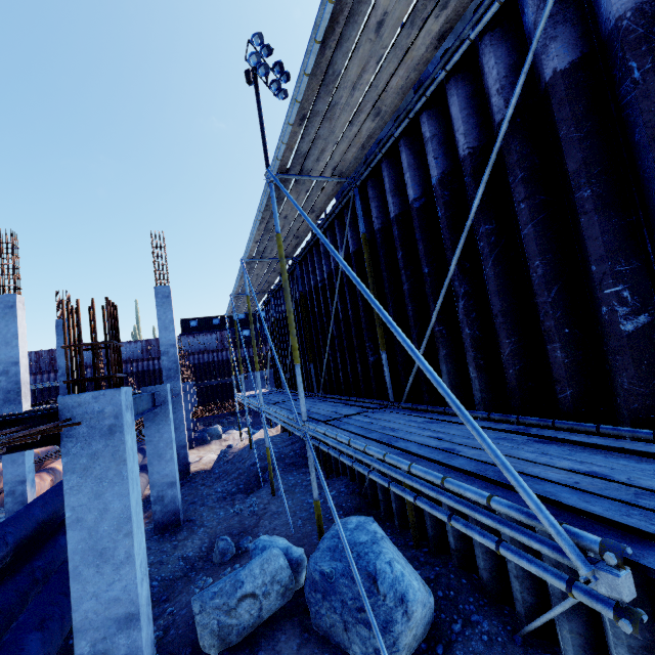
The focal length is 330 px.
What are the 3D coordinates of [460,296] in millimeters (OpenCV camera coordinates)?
(1576, -371, 3895)

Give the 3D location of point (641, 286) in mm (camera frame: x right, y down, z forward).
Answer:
(2288, -302, 2389)

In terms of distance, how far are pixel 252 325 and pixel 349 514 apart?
4.98m

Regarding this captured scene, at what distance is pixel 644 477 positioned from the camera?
1.72 meters

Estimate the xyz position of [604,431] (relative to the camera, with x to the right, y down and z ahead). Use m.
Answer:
(2.11, 0.79, 2.49)

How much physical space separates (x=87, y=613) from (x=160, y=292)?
38.3 feet

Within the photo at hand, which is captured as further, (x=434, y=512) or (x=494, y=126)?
(x=494, y=126)

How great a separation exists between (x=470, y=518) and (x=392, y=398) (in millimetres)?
1891

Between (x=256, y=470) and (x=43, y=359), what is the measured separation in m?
35.3

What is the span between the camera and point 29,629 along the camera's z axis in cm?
414

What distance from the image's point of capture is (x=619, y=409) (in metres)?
2.58

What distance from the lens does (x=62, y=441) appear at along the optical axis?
11.7 ft

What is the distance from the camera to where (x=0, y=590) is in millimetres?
5145

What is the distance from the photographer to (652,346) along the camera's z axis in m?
2.35

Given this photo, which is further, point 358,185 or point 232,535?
point 232,535

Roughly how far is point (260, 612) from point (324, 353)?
5.32 m

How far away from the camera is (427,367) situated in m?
1.96

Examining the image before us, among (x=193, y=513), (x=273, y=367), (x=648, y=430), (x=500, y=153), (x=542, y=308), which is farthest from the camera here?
(x=273, y=367)

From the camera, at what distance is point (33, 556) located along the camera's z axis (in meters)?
6.14

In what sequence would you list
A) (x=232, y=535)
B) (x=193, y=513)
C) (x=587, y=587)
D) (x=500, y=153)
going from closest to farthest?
(x=587, y=587)
(x=500, y=153)
(x=232, y=535)
(x=193, y=513)

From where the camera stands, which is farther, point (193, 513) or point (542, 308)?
point (193, 513)

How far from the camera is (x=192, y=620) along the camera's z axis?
470 centimetres

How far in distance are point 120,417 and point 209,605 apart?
251cm
